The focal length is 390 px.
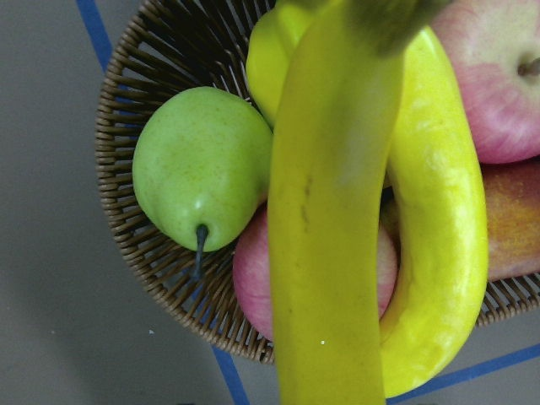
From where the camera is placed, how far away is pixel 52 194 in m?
0.237

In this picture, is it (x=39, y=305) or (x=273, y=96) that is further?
(x=39, y=305)

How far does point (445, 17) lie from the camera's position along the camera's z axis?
0.543 feet

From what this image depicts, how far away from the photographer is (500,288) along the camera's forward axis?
0.224m

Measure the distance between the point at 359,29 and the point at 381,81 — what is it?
17 millimetres

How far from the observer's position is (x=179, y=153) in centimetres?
15.9

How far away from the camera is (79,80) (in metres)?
0.225

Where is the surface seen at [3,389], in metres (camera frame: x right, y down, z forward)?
(-0.180, 0.128, 0.261)

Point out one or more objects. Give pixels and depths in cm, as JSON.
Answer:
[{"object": "green pear", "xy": [203, 160], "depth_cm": 15.5}]

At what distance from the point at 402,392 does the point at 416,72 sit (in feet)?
0.459

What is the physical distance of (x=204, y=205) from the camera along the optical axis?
149mm

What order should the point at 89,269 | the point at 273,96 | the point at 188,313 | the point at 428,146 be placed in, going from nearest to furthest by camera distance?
the point at 428,146, the point at 273,96, the point at 188,313, the point at 89,269

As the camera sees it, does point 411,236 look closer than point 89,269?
Yes

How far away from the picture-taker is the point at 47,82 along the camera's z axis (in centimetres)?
22.5

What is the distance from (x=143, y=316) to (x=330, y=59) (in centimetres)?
21.3

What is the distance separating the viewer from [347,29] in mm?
103

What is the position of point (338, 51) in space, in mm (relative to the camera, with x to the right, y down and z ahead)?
(19, -41, 107)

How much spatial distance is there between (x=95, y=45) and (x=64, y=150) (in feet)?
0.211
